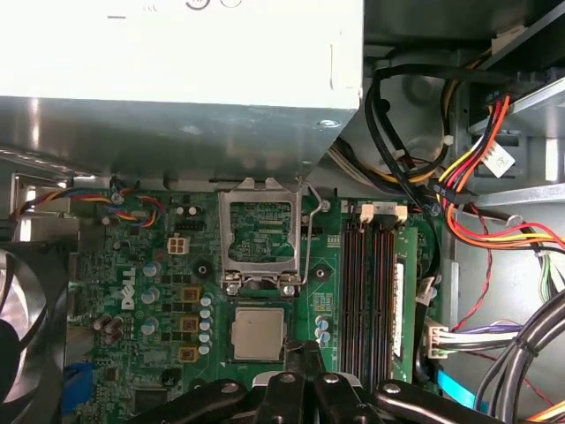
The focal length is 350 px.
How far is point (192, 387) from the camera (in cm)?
22.1
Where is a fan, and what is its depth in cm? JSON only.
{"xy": [18, 308], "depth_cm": 16.3}
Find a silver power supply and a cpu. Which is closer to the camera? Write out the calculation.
Silver power supply: pixel (176, 71), depth ≈ 8.5 cm
Cpu: pixel (258, 333), depth ≈ 21.8 cm
Comparison: 8.5 < 21.8
Closer to the camera: silver power supply
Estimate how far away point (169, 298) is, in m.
0.22
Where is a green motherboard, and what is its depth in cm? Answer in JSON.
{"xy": [133, 266], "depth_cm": 22.3}
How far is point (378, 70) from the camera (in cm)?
23.8
